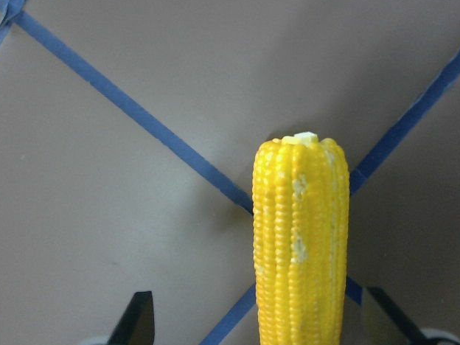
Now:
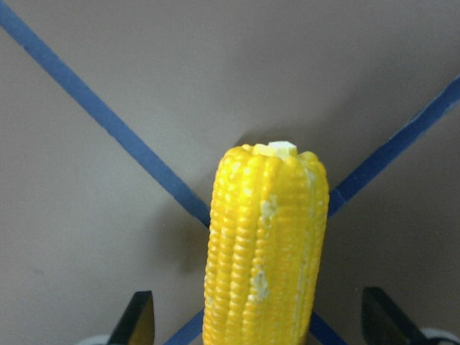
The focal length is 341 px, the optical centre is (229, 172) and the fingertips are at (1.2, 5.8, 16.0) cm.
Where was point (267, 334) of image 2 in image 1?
[309, 290]
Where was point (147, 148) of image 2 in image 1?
[194, 152]
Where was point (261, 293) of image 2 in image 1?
[301, 256]
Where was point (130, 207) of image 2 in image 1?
[184, 202]
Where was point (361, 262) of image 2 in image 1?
[385, 229]
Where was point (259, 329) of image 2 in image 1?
[302, 286]
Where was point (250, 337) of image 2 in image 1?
[296, 293]
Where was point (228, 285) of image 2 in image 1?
[274, 253]
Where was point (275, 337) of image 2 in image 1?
[316, 292]
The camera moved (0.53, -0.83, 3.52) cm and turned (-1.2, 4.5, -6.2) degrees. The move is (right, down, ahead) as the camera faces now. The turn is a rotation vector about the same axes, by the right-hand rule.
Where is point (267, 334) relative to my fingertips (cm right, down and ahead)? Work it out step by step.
Match in image 1: (309, 290)
Lens distortion: small
Corrected for the turn = (309, 290) rotated by (1.2, -4.5, 6.2) degrees = (268, 287)
Disparity in y = 287 - 334 = -47 px
Pixels from centre = 287 - 172 = 115 px
Depth = (focal length * move down - pixels from centre * move ahead) / disparity = (341 * (-0.83) - 115 * 3.52) / (-47) = (-283.03 - 404.8) / (-47) = -687.83 / (-47) = 14.6 cm
Right of the camera = (x - centre x) * depth / focal length = (267 - 229) * 14.6 / 341 = 1.6 cm
Down from the camera = (y - centre y) * depth / focal length = (334 - 172) * 14.6 / 341 = 6.9 cm
From the fingertips = (right, down, depth) - fingertips = (1.6, 6.9, 14.6) - (1.2, 5.8, 16.0) = (0.4, 1.1, -1.4) cm
Would the fingertips close on that exact spot? yes
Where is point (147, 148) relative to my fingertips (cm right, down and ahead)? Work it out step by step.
Match in image 1: (194, 152)
Lens distortion: small
Corrected for the turn = (194, 152) rotated by (1.2, -4.5, 6.2) degrees = (169, 139)
Disparity in x = 169 - 147 = 22 px
Pixels from centre = 169 - 229 = -60 px
Depth = (focal length * move right - pixels from centre * move ahead) / disparity = (341 * 0.53 - (-60) * 3.52) / 22 = (180.73 - (-211.2)) / 22 = 391.93 / 22 = 17.8 cm
Right of the camera = (x - centre x) * depth / focal length = (147 - 229) * 17.8 / 341 = -4.3 cm
Down from the camera = (y - centre y) * depth / focal length = (148 - 172) * 17.8 / 341 = -1.3 cm
From the fingertips = (right, down, depth) - fingertips = (-4.3, -1.3, 17.8) - (1.2, 5.8, 16.0) = (-5.5, -7.1, 1.8) cm
Would the fingertips close on that exact spot? no
